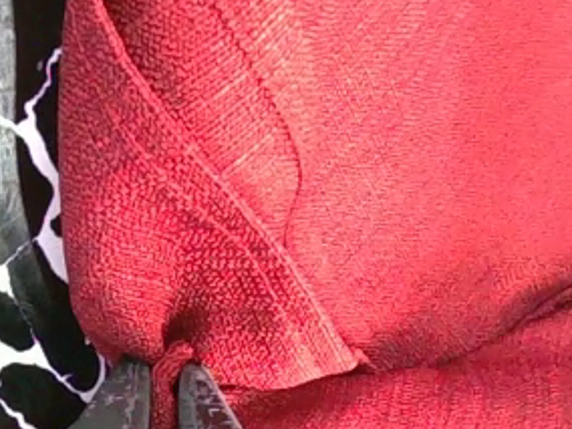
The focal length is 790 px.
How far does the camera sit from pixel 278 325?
14.0cm

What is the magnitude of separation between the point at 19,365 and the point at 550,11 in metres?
0.151

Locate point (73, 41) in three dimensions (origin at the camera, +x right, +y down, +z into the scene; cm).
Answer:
(-3.2, -2.6, 11.6)

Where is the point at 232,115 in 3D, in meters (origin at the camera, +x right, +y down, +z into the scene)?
(-0.009, -0.016, 0.128)

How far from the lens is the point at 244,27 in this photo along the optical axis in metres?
0.124

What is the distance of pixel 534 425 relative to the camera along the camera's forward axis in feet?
0.679

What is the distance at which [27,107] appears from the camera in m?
0.121

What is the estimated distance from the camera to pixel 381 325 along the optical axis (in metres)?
0.194

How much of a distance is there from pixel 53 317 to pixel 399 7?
0.093 meters

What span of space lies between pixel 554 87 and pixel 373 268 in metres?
0.073

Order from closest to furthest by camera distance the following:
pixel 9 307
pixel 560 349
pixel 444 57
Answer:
pixel 9 307 < pixel 444 57 < pixel 560 349

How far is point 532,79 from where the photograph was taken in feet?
0.683

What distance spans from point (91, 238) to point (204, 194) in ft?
0.063

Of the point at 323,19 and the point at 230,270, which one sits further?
the point at 323,19

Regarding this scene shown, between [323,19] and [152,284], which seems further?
[323,19]

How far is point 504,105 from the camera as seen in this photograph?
0.204m

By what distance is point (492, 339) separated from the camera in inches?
9.09

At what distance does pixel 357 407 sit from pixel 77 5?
10.3cm

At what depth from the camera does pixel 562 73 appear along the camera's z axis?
217 millimetres

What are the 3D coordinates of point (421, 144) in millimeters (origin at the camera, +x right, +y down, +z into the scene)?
(30, -16, 185)

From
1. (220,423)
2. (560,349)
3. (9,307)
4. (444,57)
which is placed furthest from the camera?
(560,349)

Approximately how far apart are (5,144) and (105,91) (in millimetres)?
19
